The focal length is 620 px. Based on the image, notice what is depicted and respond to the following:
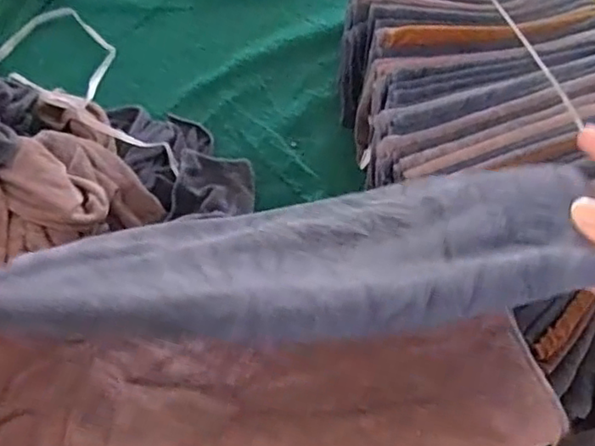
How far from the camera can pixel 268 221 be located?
42.4cm

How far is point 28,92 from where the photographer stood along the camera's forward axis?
0.819 m

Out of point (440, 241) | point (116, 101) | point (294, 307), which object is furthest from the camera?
point (116, 101)

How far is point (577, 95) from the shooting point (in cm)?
70.0

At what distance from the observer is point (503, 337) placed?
38.2 centimetres

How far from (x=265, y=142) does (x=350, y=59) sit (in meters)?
0.167

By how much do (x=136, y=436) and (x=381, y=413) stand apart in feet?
0.468

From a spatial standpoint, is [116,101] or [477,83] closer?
[477,83]

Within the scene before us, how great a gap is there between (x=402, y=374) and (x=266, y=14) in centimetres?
76.0

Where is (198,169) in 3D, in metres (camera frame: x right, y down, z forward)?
(-0.135, -0.074, 0.857)

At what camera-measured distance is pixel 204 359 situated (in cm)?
37.8

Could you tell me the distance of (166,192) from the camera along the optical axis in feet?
2.682

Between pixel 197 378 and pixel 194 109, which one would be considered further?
pixel 194 109

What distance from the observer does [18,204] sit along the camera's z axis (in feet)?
2.316

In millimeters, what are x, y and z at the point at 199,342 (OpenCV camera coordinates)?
(-59, 72, 377)

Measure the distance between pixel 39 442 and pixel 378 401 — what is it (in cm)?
19.3

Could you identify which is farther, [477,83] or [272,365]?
[477,83]

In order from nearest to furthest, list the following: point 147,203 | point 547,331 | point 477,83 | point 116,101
point 547,331
point 477,83
point 147,203
point 116,101

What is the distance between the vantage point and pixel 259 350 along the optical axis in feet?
1.248

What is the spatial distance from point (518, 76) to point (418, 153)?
161mm

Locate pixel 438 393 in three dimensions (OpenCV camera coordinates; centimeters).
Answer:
(8.5, 10.3, 37.4)

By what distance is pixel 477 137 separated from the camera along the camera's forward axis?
0.689 metres

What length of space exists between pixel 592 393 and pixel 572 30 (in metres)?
0.446
